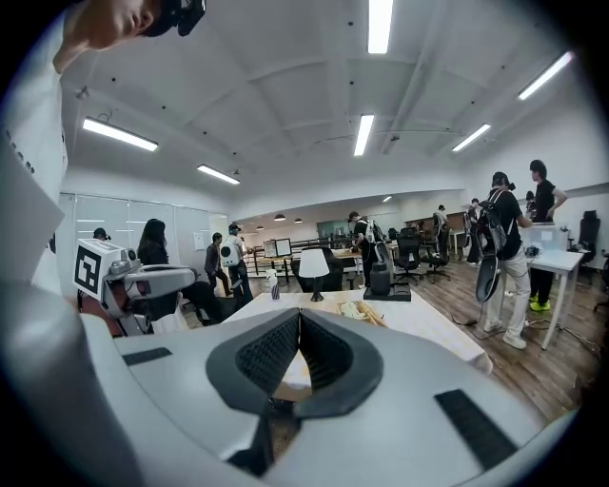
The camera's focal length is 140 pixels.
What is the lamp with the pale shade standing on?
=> The white-topped table
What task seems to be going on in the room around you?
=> People wearing backpack-like gear seem to be working with equipment at tables.
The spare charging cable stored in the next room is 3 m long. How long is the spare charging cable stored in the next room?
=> The spare charging cable is 3 m long.
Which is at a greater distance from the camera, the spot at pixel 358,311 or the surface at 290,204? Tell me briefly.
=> The surface at 290,204.
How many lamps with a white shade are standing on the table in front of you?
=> There is one lamp with a white shade on the table.
